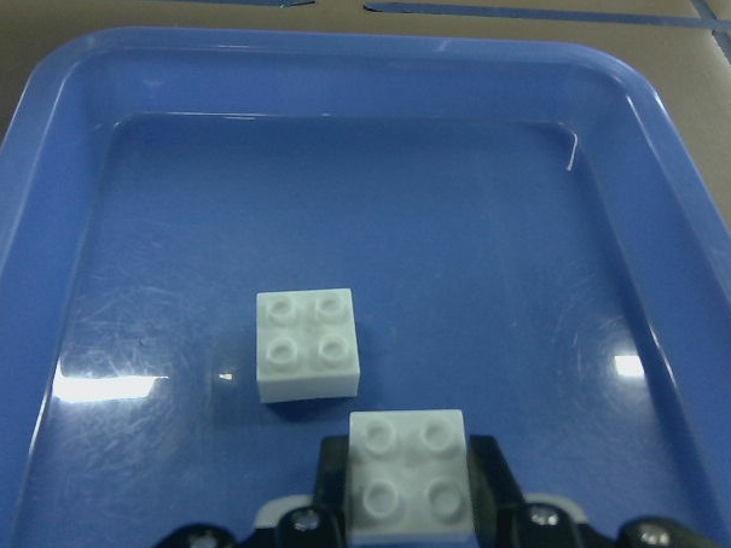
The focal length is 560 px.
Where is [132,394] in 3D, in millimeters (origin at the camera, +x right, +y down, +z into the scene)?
(-76, 39, 182)

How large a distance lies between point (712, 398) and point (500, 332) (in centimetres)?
7.4

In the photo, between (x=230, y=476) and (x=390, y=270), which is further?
(x=390, y=270)

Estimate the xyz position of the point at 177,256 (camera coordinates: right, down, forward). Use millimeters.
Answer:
(-71, -7, 212)

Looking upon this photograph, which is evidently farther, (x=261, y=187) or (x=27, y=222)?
(x=261, y=187)

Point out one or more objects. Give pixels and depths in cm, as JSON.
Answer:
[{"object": "blue tray", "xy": [51, 124], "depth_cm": 21.2}]

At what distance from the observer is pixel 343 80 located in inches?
9.86

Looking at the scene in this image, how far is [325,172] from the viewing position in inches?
9.58

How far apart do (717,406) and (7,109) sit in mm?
309

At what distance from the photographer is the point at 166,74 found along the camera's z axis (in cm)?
24.2

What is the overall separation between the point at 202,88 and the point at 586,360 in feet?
0.640

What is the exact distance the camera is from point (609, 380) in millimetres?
202

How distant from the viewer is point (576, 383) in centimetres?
20.0

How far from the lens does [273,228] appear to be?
0.734 ft

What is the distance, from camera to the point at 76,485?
6.50 inches

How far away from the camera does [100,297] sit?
20.0 centimetres

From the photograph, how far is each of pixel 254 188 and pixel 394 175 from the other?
0.061m
